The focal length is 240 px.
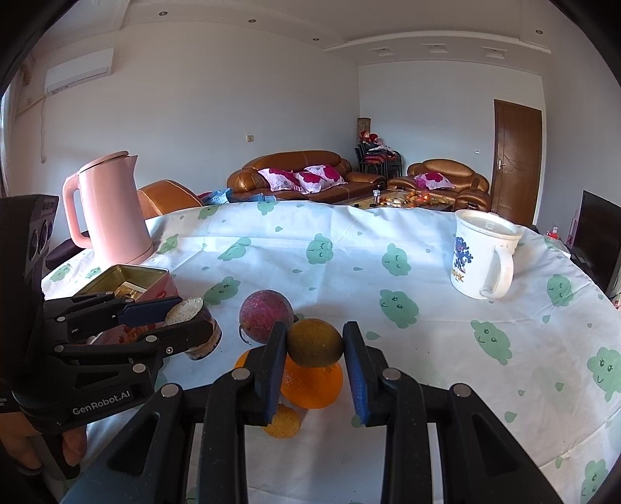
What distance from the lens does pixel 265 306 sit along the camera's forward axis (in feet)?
0.656

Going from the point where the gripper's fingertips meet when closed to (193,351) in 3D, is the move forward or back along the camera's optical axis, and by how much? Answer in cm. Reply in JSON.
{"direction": "forward", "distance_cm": 2.3}

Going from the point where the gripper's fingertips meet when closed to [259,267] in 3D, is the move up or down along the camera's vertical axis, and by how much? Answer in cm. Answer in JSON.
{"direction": "up", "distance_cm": 3.6}

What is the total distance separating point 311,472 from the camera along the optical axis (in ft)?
0.360

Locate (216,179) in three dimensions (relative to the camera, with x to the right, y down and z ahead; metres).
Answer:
(-1.134, -1.026, 2.500)

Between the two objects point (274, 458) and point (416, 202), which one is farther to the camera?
point (416, 202)

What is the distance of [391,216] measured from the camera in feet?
1.263

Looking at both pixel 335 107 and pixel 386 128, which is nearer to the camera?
pixel 335 107

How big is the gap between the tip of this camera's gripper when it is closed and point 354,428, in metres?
0.082

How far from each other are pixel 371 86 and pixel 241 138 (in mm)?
2907

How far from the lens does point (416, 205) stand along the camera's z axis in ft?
5.915

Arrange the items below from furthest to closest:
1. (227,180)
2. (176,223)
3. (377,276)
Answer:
(227,180)
(176,223)
(377,276)

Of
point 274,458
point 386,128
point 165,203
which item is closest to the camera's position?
point 274,458

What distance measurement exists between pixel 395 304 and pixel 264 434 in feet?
0.639

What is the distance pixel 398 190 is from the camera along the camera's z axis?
2.541 meters

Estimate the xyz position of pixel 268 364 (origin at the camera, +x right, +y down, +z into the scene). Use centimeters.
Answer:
(-1.7, 3.7, 8.5)

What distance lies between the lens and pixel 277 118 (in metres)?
2.790

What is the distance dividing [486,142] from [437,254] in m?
4.004

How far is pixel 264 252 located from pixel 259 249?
0.57 inches

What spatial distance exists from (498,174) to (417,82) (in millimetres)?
2104

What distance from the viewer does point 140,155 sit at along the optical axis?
1737 millimetres

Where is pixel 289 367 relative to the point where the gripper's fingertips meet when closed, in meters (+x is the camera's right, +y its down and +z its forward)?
(-0.017, 0.031, 0.021)

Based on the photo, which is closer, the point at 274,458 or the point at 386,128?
the point at 274,458

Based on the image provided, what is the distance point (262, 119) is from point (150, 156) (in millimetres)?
1529

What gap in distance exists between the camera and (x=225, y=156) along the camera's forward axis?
248.0 centimetres

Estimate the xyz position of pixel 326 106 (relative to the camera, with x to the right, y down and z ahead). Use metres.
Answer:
(0.225, -2.683, 3.318)

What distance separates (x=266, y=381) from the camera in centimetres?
7.5
